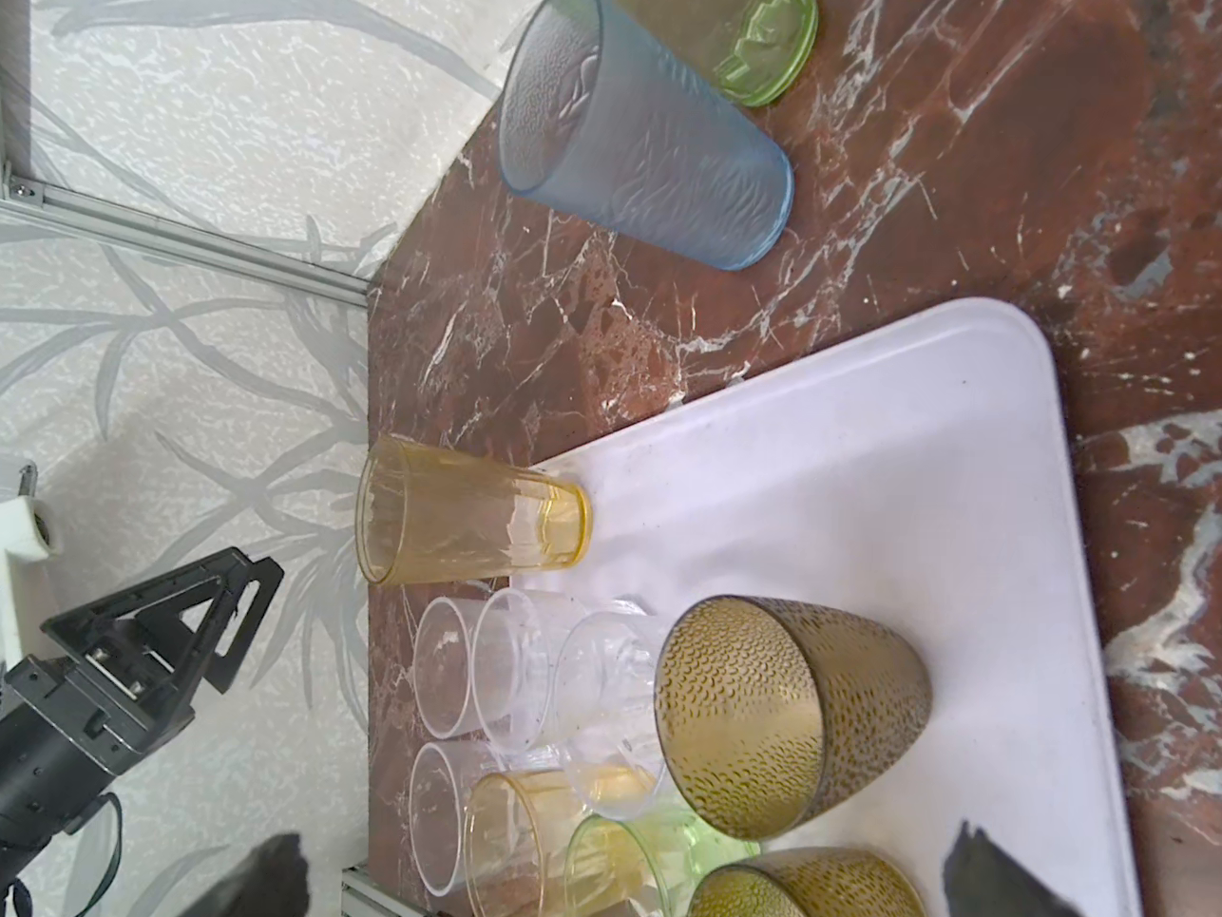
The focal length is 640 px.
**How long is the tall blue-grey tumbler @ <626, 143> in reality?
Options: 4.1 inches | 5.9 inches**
5.9 inches

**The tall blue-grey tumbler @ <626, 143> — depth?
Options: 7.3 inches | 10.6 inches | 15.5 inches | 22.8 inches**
10.6 inches

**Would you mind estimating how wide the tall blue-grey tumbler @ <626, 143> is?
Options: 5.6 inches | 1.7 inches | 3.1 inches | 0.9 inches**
3.1 inches

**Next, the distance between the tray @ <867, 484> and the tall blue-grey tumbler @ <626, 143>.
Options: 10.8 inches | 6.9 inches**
6.9 inches

